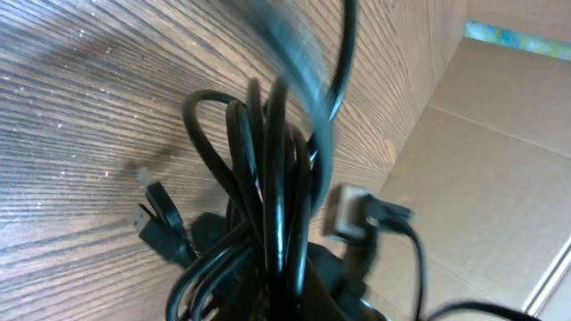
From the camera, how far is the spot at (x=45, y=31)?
118 millimetres

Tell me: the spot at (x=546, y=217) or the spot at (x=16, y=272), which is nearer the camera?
The spot at (x=16, y=272)

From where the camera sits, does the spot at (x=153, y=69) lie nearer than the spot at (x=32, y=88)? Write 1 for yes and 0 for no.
0

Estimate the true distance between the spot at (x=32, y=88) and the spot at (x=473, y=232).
892 millimetres

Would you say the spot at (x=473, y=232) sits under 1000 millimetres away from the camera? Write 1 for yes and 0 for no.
1

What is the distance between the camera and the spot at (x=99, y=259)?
190 millimetres

